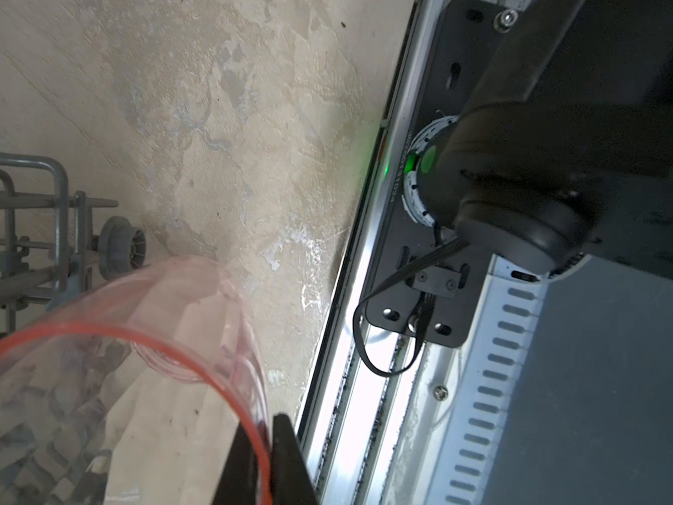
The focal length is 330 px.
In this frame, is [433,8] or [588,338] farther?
[588,338]

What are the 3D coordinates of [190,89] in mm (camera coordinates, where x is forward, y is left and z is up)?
(199, 94, 98)

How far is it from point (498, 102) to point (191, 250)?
17.9 cm

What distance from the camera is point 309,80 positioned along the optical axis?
21.5cm

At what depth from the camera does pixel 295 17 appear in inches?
8.22

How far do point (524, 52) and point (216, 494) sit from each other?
132 mm

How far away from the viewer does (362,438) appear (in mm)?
250

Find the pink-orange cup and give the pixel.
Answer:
[115,394]

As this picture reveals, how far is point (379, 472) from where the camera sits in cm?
25.4

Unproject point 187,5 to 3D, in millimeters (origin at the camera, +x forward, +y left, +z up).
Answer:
(193, 94, 147)

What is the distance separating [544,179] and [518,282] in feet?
0.559

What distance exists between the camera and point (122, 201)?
0.643 ft

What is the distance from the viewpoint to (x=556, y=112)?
0.323 feet

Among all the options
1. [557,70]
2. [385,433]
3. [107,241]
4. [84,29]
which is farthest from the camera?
[385,433]

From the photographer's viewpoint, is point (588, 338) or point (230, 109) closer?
point (230, 109)

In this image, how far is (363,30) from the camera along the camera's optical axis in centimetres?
21.9

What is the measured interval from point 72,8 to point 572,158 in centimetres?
26.6

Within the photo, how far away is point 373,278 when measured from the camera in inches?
9.11
